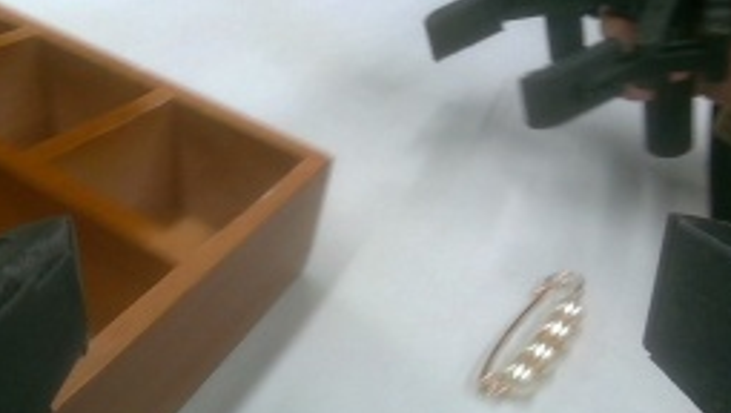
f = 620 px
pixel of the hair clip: (531, 334)
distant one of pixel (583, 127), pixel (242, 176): Pixel (583, 127)
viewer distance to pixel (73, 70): 22 centimeters
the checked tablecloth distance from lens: Checked tablecloth not visible
